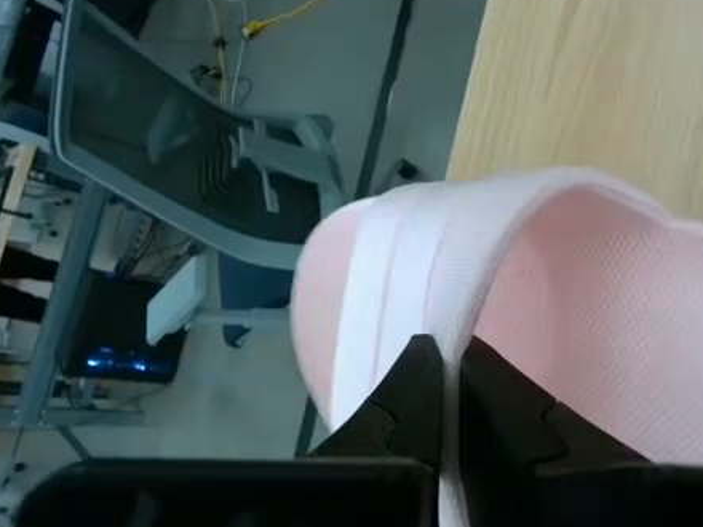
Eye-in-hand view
Operator: depth check: the spot at pixel x=147, y=388 vs the spot at pixel x=240, y=427, which is farther
Robot: spot at pixel x=147, y=388
Operator: How long would a straight line from the spot at pixel x=261, y=43 to the spot at pixel x=147, y=388 be in m?
Robot: 1.93
Operator: Guess how far the spot at pixel x=457, y=318 is from the lens. (in m)
Robot: 0.09
Operator: Report the depth value at the spot at pixel x=409, y=441. (in m)
Robot: 0.06
Operator: How much farther than the spot at pixel x=251, y=380 is the spot at pixel x=27, y=256 from the camera in m?
Robot: 0.48
